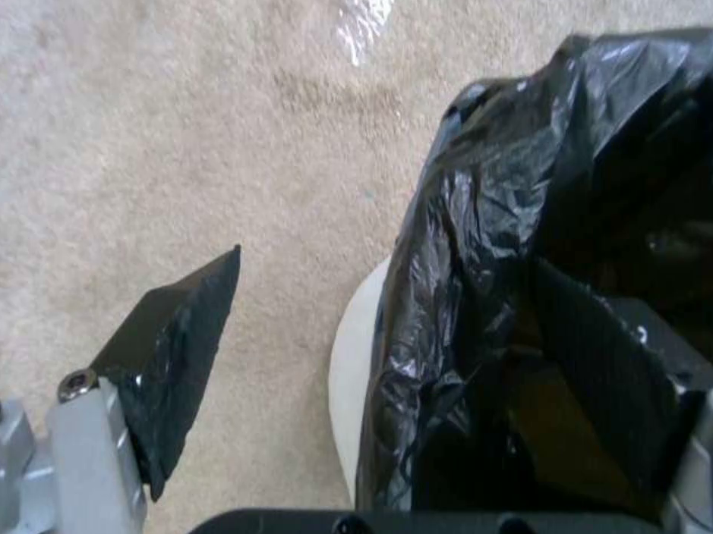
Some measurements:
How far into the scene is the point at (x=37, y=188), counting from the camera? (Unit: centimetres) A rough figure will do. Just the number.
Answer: 32
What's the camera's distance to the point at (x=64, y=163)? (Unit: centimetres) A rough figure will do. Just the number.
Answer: 33
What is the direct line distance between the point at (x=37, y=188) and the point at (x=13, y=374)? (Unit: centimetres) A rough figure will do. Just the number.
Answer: 12
